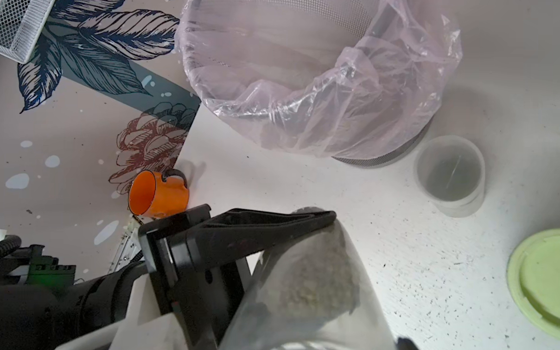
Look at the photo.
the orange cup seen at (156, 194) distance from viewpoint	628 mm
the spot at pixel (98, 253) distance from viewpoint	769 mm
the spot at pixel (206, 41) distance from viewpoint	339 mm
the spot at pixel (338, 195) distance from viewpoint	496 mm
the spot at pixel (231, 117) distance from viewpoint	276 mm
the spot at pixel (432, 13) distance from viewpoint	216 mm
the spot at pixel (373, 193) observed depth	464 mm
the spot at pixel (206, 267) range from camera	165 mm
